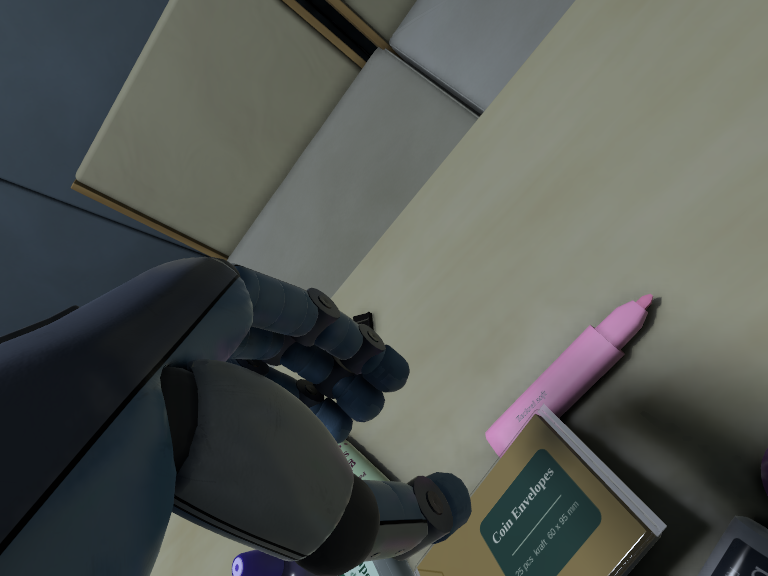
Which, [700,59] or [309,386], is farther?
[700,59]

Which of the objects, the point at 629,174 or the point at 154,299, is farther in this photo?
the point at 629,174

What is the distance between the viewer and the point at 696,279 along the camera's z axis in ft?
0.715

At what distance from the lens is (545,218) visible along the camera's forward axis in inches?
11.06

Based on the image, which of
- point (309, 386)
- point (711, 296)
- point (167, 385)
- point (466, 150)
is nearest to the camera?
point (167, 385)

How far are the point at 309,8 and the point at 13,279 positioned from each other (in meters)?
1.183

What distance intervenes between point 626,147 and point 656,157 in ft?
0.059

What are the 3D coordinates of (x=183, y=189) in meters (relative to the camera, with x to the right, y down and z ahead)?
(-0.517, -0.254, 1.256)

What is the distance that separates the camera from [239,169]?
1264 millimetres

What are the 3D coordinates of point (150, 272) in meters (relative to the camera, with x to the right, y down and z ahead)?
(-0.049, -0.003, 0.103)

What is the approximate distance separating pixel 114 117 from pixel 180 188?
21.2 cm

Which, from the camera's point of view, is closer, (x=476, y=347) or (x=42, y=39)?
(x=476, y=347)

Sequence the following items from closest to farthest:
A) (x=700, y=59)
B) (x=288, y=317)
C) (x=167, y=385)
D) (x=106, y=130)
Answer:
(x=167, y=385) → (x=288, y=317) → (x=700, y=59) → (x=106, y=130)

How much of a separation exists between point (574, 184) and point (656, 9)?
107 mm

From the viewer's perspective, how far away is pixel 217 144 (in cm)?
121.6

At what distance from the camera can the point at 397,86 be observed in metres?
1.058

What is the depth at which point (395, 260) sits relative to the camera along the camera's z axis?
1.173 feet

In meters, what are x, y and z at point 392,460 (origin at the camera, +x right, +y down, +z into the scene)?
(0.005, 0.107, 0.304)

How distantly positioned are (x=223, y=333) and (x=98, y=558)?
46mm

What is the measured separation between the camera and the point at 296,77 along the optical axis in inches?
46.32

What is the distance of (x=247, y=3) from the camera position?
42.08 inches

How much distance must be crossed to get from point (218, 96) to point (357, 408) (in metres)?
1.174

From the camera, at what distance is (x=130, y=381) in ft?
0.224
